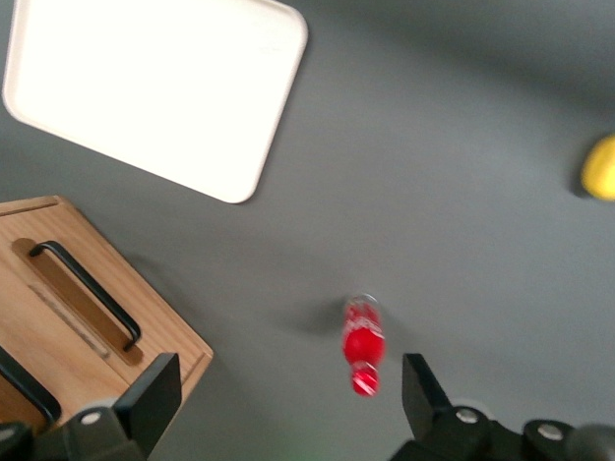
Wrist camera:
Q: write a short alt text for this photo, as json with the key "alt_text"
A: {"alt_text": "a small red bottle on a grey surface near a white tray, a wooden cabinet with black handles and a yellow object, with black gripper fingers at the bottom edge"}
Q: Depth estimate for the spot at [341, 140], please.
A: 52.0 cm
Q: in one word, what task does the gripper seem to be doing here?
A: unclear
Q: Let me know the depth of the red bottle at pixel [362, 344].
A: 44.9 cm
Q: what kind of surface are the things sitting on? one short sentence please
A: they're on a plain, smooth grey surface.
